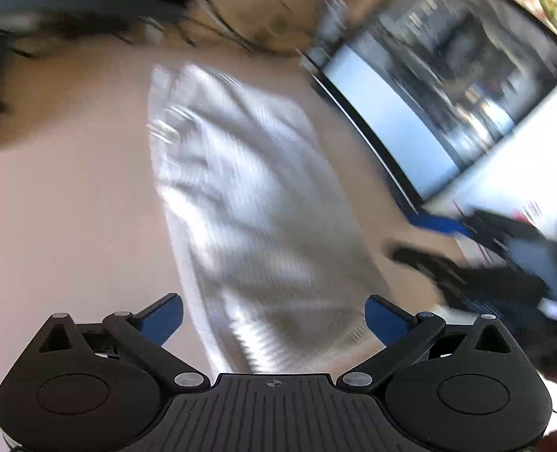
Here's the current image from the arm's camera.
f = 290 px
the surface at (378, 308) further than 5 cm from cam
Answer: yes
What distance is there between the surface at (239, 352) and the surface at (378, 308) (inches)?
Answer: Roughly 3.6 in in a straight line.
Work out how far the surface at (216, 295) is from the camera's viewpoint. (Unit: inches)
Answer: 6.8 in from the camera.
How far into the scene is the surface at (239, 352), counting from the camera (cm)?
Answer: The depth is 16.1 cm.
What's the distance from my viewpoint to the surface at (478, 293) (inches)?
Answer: Roughly 5.9 in from the viewpoint.
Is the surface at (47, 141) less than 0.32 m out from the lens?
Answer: yes
